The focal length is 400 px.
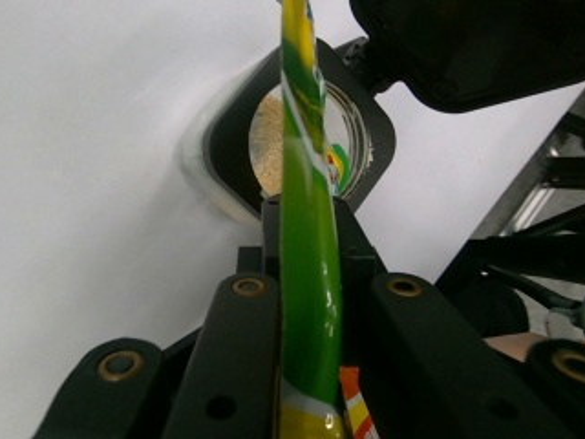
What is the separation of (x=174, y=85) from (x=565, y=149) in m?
1.565

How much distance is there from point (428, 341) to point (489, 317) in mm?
370

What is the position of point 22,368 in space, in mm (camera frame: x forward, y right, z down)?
(201, -145, 80)

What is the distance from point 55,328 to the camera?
20.6 centimetres

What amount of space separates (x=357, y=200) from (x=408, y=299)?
0.367 ft

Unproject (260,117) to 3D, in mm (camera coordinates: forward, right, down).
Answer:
(160, -13, -41)

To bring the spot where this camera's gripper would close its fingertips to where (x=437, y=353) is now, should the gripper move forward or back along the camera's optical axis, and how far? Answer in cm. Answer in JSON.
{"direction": "back", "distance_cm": 5.2}

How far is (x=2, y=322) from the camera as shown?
0.637 ft

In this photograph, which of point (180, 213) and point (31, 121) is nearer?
point (31, 121)

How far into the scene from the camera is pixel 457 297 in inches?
14.74

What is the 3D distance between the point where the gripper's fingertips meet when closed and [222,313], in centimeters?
4.8

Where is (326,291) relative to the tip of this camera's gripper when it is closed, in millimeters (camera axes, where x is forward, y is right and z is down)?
(-37, 5, 11)

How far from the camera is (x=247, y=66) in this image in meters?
0.237

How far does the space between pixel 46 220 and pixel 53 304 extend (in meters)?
0.046

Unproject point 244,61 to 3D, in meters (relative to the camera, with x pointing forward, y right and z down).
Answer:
(0.235, -0.029, -0.094)

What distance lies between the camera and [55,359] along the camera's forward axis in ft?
0.683

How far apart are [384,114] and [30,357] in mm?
221

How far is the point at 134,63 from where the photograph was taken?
208 millimetres

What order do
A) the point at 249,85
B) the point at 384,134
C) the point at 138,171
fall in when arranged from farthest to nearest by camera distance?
the point at 138,171 > the point at 384,134 > the point at 249,85

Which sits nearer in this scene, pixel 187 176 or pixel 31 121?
pixel 31 121

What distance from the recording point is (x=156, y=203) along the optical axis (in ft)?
0.730

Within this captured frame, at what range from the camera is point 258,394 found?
5.2 centimetres

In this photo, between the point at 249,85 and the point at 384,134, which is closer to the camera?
the point at 249,85

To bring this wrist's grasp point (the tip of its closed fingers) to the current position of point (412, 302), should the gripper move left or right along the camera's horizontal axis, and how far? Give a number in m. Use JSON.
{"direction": "right", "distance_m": 0.020}

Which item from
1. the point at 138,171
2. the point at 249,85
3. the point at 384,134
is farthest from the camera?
the point at 138,171

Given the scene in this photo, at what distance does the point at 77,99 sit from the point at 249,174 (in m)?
0.111

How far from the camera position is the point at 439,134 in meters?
0.306
